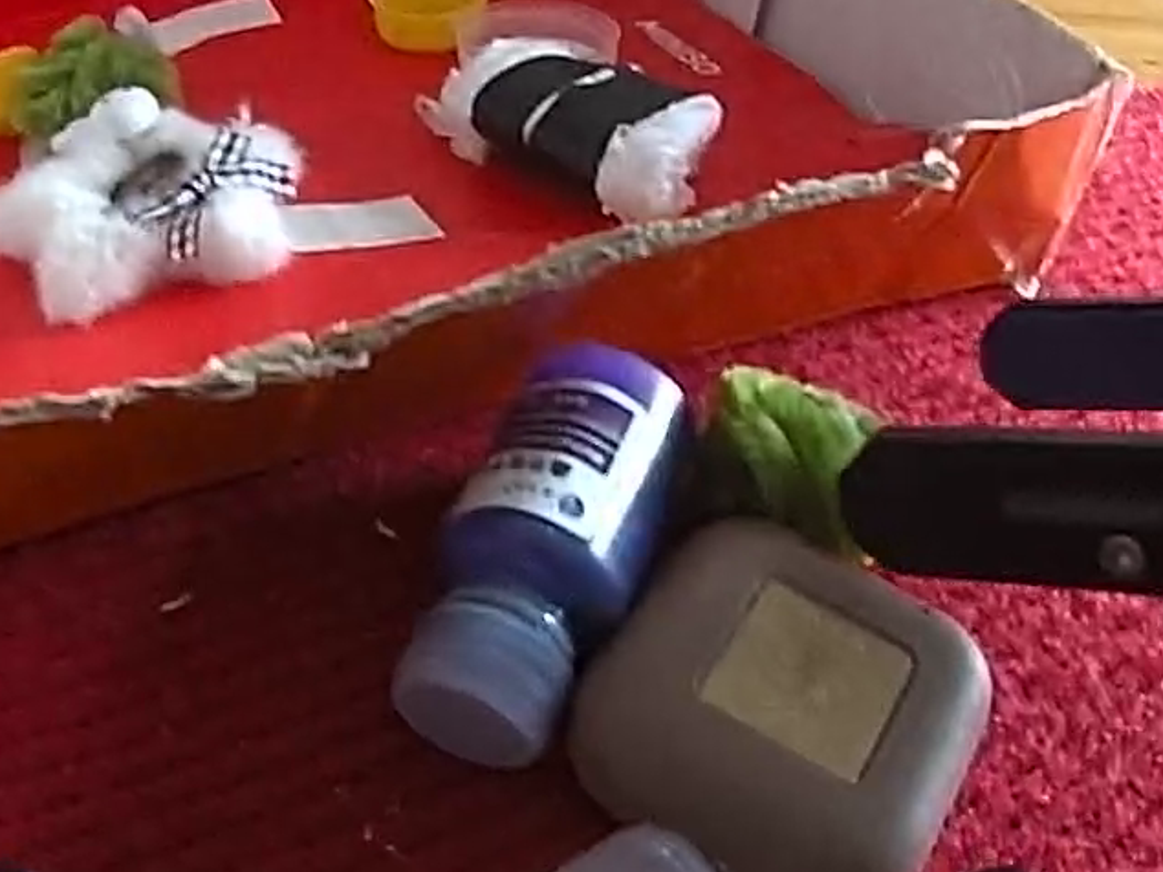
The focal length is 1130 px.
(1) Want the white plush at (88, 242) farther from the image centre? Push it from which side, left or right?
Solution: Right
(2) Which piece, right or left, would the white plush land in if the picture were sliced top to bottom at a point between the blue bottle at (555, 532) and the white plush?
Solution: Left
